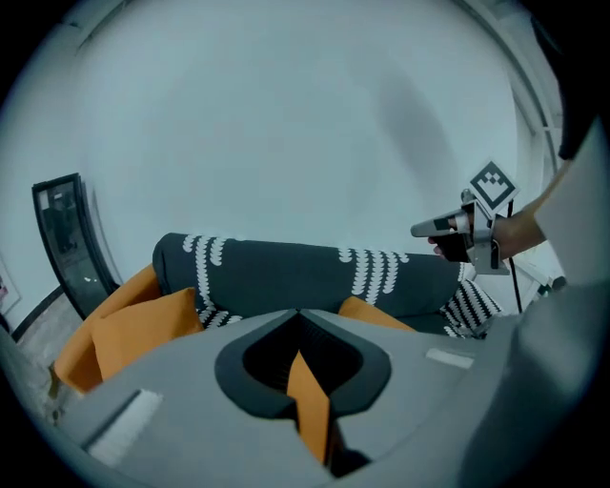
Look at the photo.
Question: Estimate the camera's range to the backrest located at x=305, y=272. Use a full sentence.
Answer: The distance from the camera to the backrest located at x=305, y=272 comes out to 19.6in.

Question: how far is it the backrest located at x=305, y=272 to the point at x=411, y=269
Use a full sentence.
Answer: The backrest located at x=305, y=272 and the point at x=411, y=269 sit about 17.7in from each other.

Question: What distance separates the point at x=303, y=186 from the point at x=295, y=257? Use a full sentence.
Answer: The point at x=303, y=186 and the point at x=295, y=257 sit about 9.6in from each other.

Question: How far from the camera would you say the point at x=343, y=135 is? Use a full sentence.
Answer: The distance from the camera to the point at x=343, y=135 is 15.5in.

